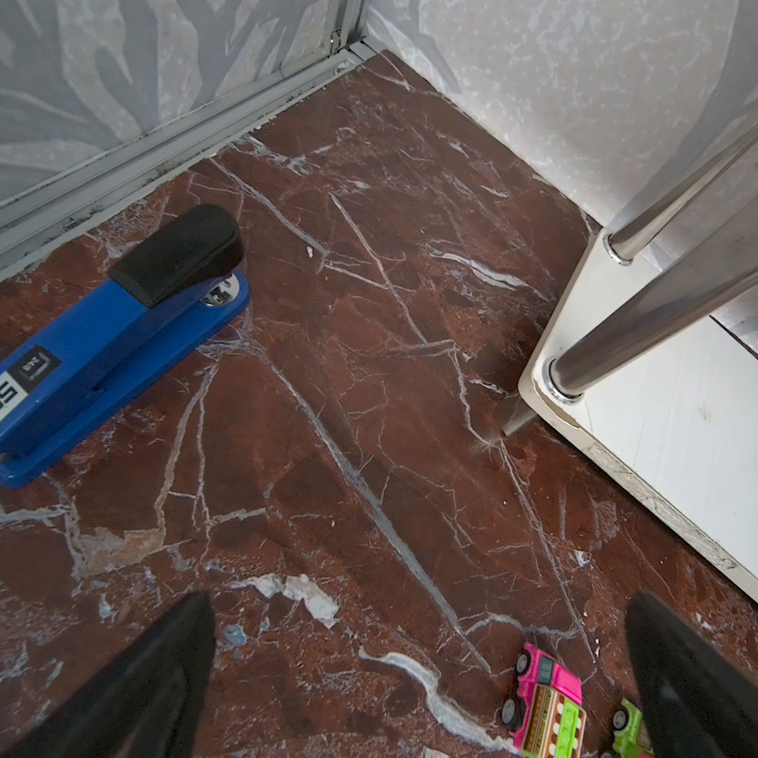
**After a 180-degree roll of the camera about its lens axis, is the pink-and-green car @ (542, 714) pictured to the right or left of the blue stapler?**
left

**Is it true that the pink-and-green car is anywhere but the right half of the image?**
no

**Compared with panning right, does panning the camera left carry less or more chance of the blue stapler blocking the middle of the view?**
more

